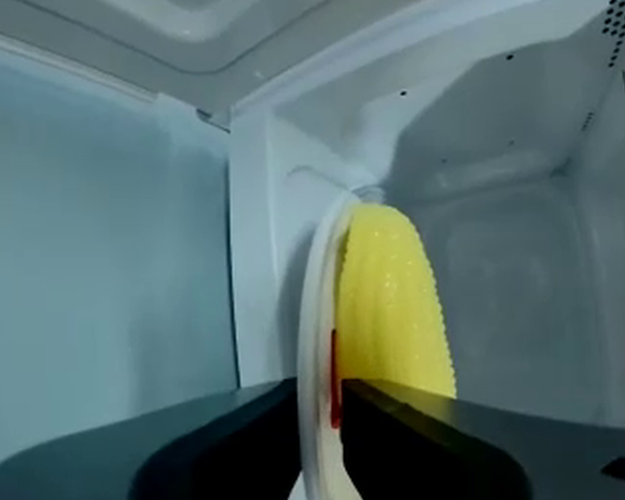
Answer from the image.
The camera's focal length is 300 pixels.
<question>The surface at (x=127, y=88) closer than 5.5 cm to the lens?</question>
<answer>nope</answer>
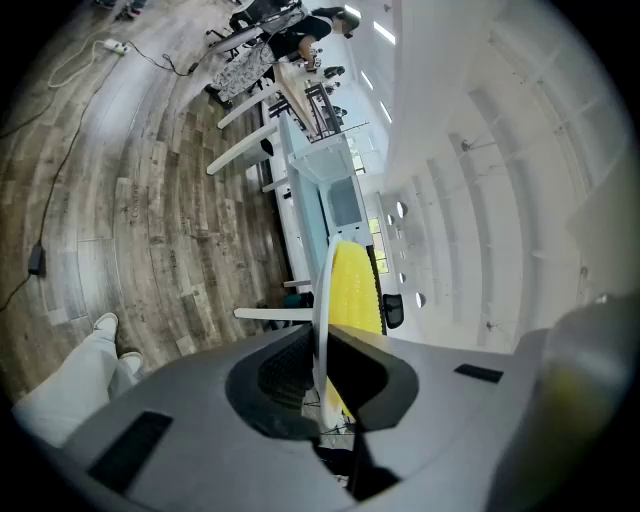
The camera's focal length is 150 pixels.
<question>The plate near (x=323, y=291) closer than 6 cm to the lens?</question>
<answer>nope</answer>
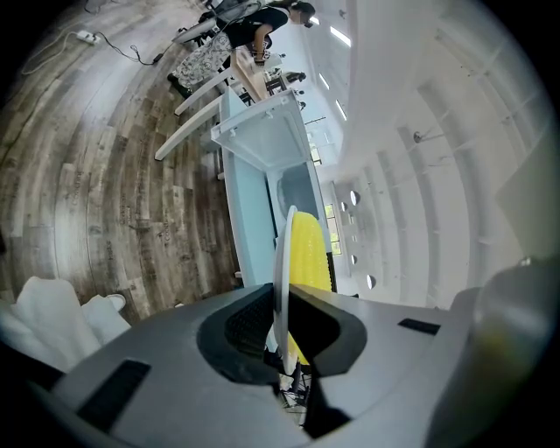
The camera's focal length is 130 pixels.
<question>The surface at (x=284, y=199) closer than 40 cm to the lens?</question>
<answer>nope</answer>
